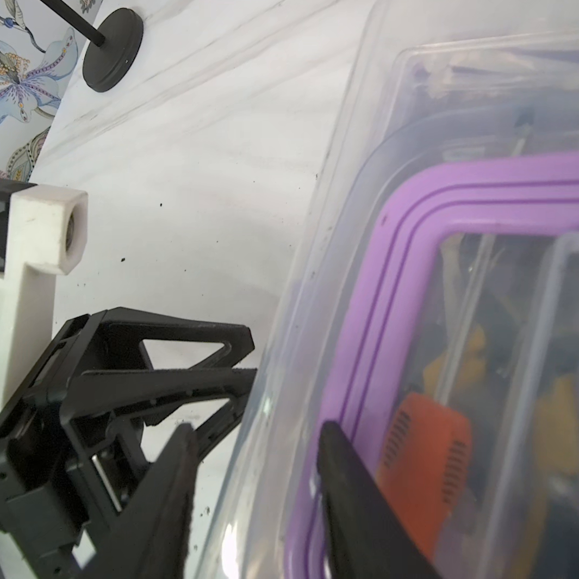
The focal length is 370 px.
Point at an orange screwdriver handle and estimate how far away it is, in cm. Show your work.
Pixel: (422, 472)
Opposite edges: (381, 457), (461, 493)
Size in the image = √((461 − 381)² + (493 − 457)²) = 88 px
True size ≈ 2.0 cm
Distance from the camera = focal length × true size / size in the image = 370 × 2.0 / 88 = 8.4 cm
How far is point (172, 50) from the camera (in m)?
0.426
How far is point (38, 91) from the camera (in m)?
0.601
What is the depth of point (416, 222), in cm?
9.8
